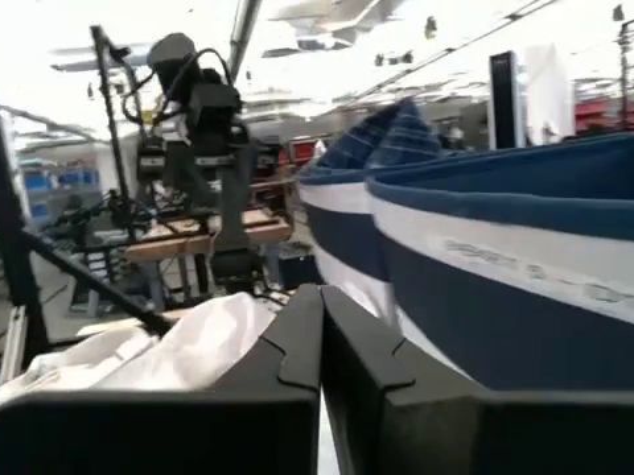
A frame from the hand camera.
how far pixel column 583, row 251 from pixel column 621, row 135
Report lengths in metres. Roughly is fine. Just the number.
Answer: 0.35
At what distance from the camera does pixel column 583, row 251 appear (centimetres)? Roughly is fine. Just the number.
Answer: 13
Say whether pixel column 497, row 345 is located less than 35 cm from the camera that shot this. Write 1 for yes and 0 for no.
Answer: 1
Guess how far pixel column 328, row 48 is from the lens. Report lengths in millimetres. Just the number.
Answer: 5002
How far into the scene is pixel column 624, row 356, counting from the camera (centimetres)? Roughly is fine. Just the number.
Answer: 13
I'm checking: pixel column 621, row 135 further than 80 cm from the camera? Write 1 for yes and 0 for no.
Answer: 0
